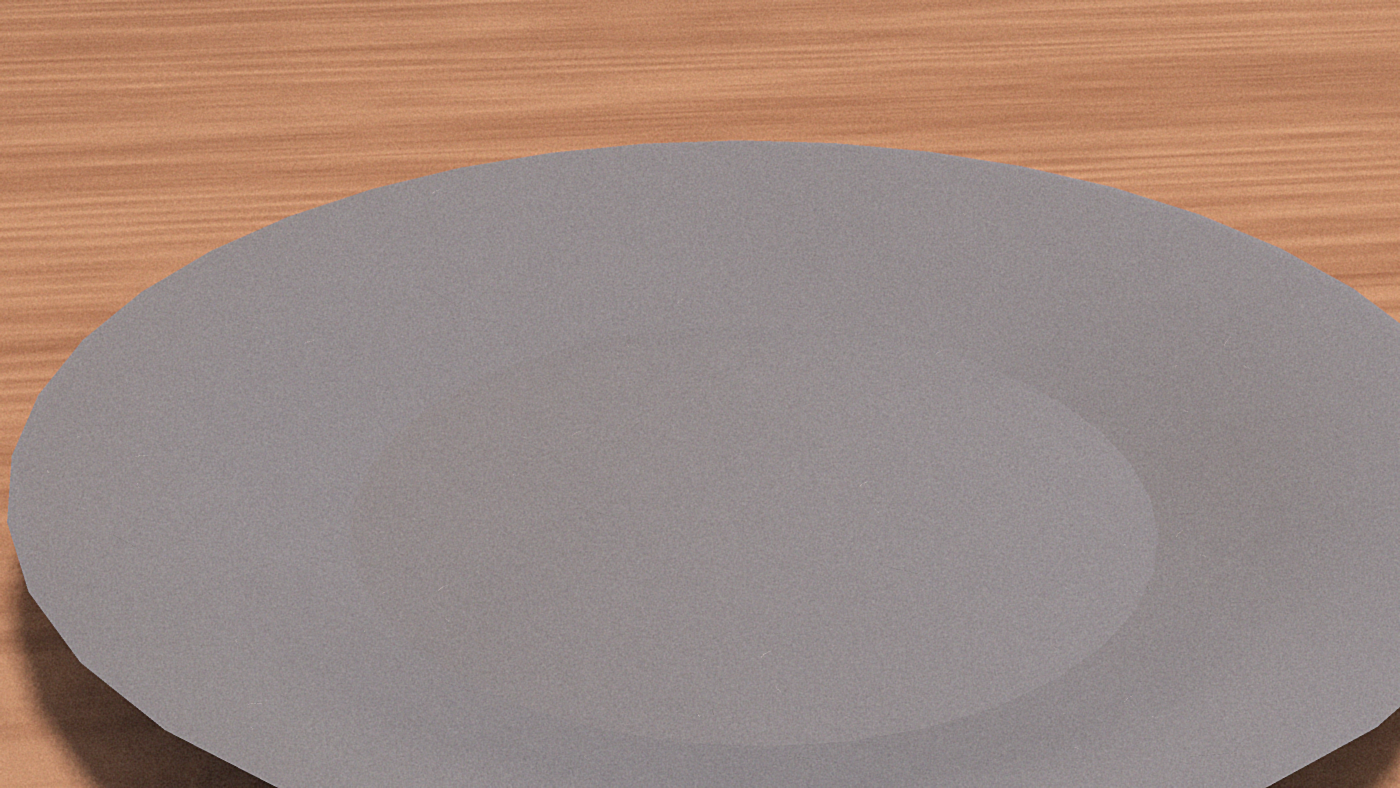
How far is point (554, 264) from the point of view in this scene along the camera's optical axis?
0.384 metres

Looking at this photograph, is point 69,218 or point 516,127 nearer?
point 69,218

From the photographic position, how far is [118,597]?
0.880ft

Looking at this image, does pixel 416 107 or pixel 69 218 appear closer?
pixel 69 218

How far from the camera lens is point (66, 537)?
0.278 meters

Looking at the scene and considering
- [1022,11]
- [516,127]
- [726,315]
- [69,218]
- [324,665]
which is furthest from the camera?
[1022,11]

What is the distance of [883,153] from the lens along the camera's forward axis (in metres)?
0.404

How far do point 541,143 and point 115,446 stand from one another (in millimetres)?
188

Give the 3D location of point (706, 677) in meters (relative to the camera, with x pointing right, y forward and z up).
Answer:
(0.001, 0.278, -0.039)

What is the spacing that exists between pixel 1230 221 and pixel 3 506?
25.7cm

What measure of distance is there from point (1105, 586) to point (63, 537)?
0.150 metres

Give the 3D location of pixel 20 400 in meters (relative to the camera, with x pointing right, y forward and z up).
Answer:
(-0.122, 0.360, -0.001)

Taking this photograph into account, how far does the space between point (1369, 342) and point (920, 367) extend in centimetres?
7.7

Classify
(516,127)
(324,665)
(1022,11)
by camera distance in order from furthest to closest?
(1022,11) > (516,127) > (324,665)

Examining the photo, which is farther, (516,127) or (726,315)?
(516,127)

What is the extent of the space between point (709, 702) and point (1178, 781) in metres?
0.068

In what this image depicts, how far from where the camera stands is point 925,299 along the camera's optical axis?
0.378 metres

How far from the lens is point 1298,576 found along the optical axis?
28.5cm

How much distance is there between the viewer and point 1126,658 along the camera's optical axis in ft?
0.913

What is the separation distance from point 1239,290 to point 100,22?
1.128 feet

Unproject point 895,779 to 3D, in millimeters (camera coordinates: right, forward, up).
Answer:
(24, 249, -48)

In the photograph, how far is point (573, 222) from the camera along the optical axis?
39.2 centimetres

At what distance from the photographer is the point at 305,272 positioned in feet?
1.195
